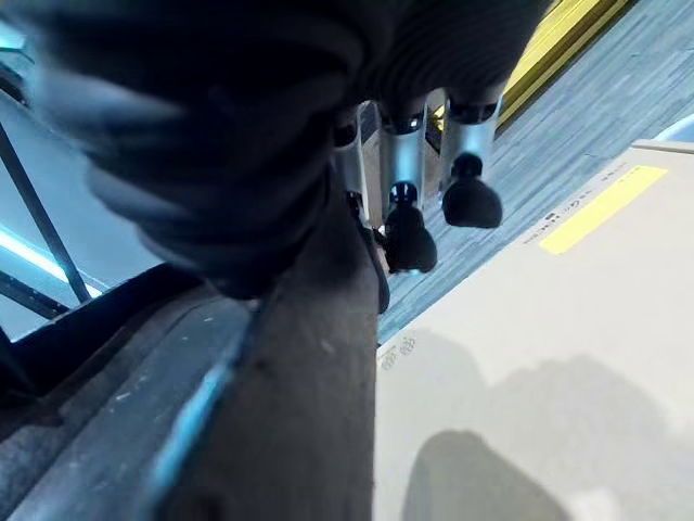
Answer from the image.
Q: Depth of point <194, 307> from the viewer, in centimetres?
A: 11.1 centimetres
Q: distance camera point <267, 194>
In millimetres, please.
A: 61 millimetres
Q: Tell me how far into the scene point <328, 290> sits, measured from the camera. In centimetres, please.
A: 7.0 centimetres
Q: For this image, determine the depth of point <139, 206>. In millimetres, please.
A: 65 millimetres
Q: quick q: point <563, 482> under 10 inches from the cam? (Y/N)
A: Y
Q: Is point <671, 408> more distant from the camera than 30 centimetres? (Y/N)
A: N
